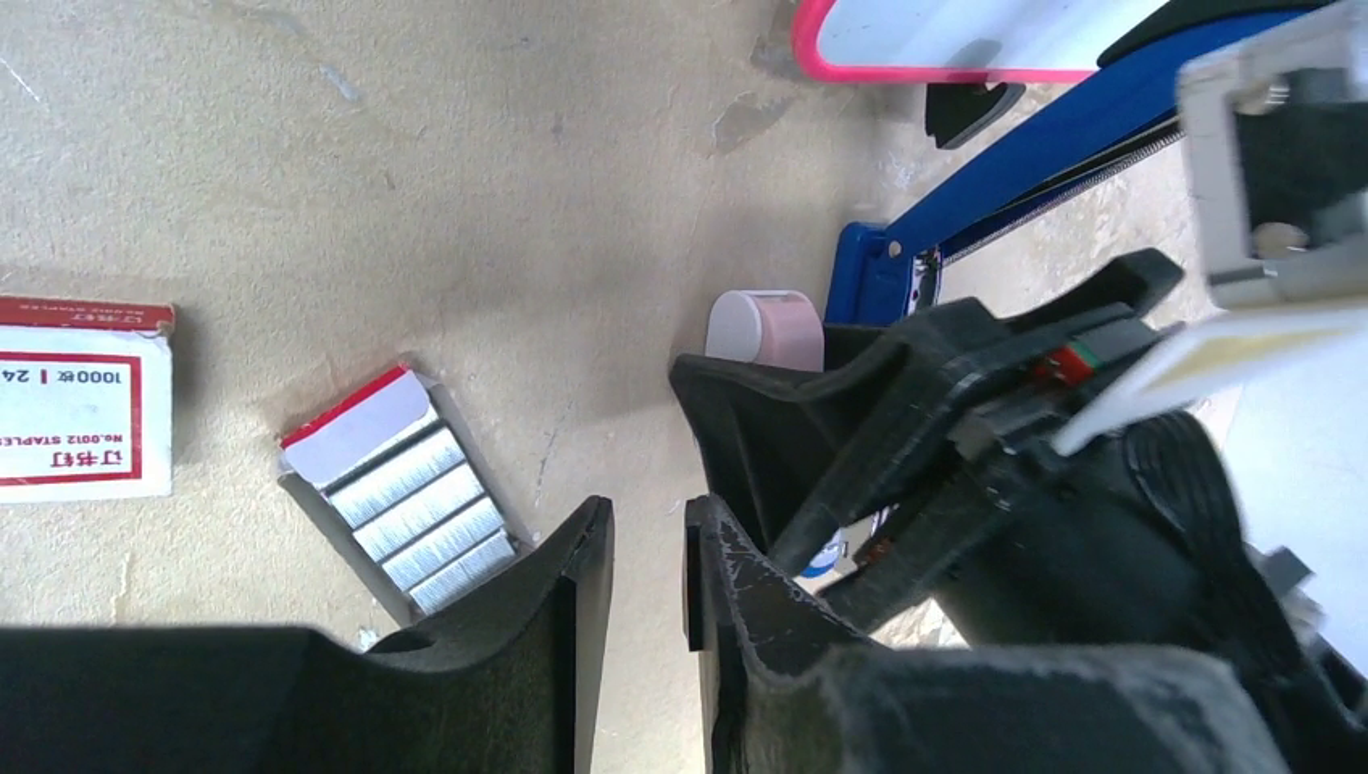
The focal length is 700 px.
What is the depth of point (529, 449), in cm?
21.4
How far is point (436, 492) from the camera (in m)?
0.193
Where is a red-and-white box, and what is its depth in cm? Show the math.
Location: (83, 347)
Opposite edges: (87, 302), (87, 499)
Span in pixels = 499 − 302 = 197 px
Actual span ≈ 4.0 cm
Depth = focal length × actual span ÷ span in pixels = 700 × 4.0 ÷ 197 = 14.2 cm
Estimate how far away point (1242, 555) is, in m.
0.134
